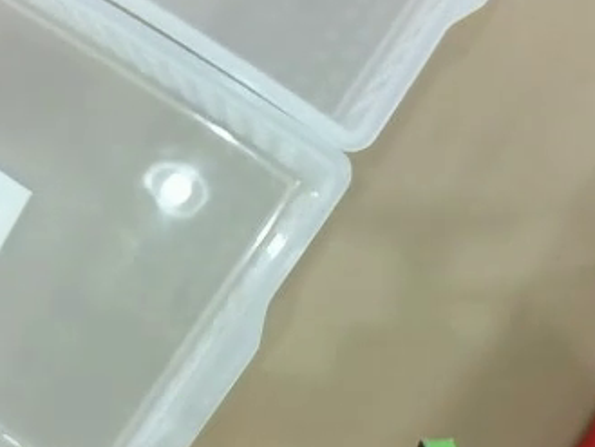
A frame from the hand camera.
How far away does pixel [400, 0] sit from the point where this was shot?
28.2 centimeters

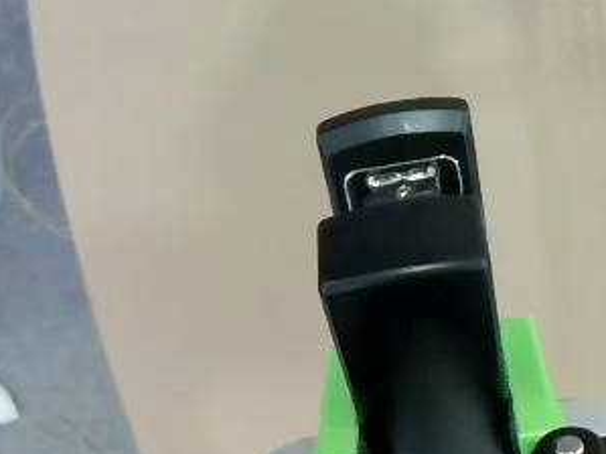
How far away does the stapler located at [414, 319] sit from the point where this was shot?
11.0 centimeters

